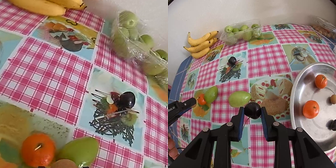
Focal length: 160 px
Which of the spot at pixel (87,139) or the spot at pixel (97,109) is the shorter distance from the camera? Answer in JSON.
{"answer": "spot at pixel (87,139)"}
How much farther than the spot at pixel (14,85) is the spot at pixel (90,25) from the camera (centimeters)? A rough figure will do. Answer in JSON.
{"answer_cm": 17}
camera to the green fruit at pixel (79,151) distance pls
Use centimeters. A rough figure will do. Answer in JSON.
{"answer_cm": 16}
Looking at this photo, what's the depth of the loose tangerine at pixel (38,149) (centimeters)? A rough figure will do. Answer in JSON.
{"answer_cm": 15}
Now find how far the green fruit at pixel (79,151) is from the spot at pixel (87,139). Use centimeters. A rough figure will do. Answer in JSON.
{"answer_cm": 2}
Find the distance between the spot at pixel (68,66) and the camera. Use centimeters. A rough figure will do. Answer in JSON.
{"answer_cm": 27}
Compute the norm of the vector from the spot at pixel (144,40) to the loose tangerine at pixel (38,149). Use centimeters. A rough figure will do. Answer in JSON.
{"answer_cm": 36}
